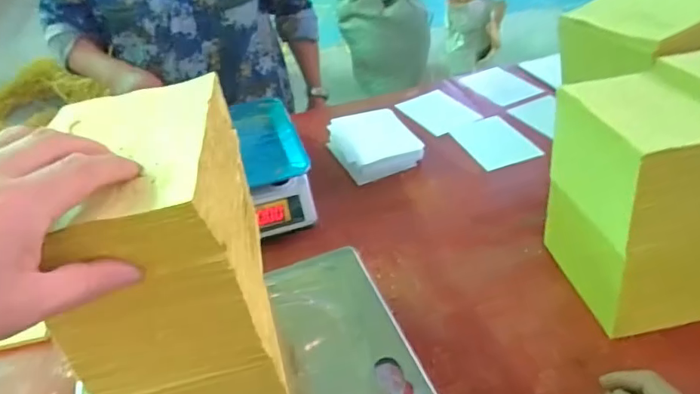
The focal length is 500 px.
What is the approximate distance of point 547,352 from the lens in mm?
551

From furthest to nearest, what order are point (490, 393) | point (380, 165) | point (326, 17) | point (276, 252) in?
1. point (326, 17)
2. point (380, 165)
3. point (276, 252)
4. point (490, 393)

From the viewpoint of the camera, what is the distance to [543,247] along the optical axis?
2.164 ft

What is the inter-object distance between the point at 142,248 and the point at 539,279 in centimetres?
50.4

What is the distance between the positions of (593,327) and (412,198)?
31.6cm

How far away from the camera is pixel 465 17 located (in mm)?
2268

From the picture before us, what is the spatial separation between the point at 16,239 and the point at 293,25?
3.389 feet

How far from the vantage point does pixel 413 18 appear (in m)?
2.507

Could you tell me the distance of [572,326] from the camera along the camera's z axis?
1.880 ft

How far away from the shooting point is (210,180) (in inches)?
11.97

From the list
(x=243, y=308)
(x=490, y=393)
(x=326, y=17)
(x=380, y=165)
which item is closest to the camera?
(x=243, y=308)

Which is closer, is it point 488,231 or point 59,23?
point 488,231

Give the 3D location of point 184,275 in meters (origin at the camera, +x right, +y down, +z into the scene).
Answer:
(-0.097, 0.046, 0.294)

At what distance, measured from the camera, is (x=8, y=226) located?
22.5cm

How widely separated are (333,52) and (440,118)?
6.623 feet

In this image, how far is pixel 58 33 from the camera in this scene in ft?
3.273

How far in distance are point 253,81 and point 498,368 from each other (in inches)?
32.00

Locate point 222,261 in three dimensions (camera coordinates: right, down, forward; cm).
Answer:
(-7.5, 3.8, 29.2)

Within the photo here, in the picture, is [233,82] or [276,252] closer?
[276,252]

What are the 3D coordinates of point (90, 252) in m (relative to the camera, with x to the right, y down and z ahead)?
(-0.141, 0.030, 0.272)

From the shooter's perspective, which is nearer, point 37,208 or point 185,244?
point 37,208

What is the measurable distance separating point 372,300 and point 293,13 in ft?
2.793

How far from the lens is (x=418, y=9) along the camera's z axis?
2.476 metres
